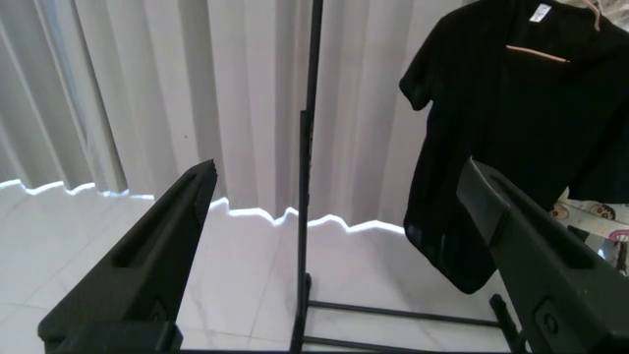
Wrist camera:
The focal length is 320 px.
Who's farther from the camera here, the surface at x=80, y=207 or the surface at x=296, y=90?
The surface at x=80, y=207.
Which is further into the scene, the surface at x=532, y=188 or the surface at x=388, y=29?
The surface at x=388, y=29.
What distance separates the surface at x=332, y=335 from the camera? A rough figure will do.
Around 1045 mm.
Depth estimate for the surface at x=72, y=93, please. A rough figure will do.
Around 1309 mm.
